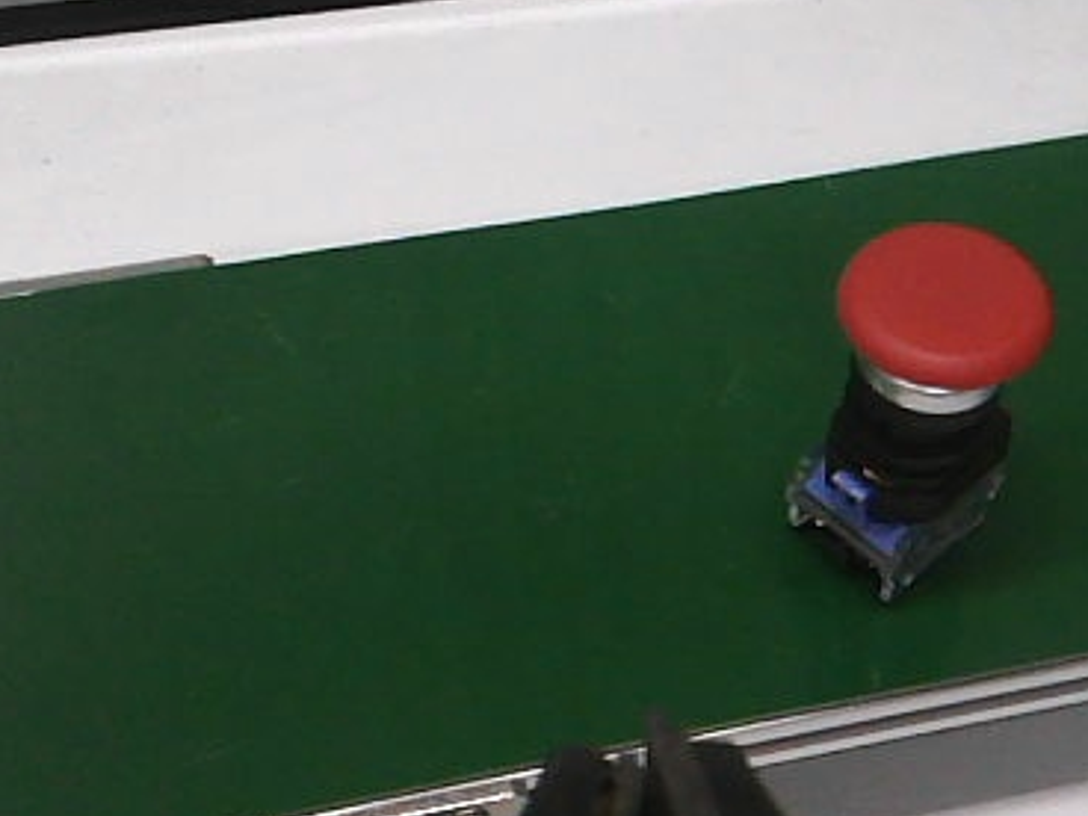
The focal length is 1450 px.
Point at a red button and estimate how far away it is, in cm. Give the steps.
Location: (944, 306)
Edge pixels: (841, 306), (1051, 306)
Span in the image = 1051 − 841 = 210 px
Real span ≈ 3.6 cm
Depth = focal length × real span ÷ span in the image = 1450 × 3.6 ÷ 210 = 24.9 cm
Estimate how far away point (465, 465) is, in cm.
33.3
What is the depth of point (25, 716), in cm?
29.7
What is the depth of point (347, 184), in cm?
47.9
